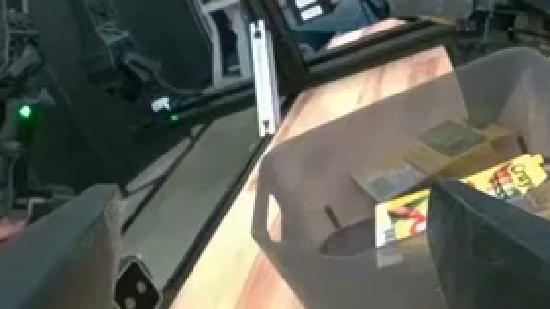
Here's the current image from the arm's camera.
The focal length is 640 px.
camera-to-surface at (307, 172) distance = 18.7 inches
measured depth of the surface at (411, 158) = 18.4 inches
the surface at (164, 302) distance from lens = 19.4 inches
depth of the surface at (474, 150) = 17.6 inches
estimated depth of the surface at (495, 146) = 17.6 inches
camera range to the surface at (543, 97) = 16.3 inches
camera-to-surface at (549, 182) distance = 13.0 inches
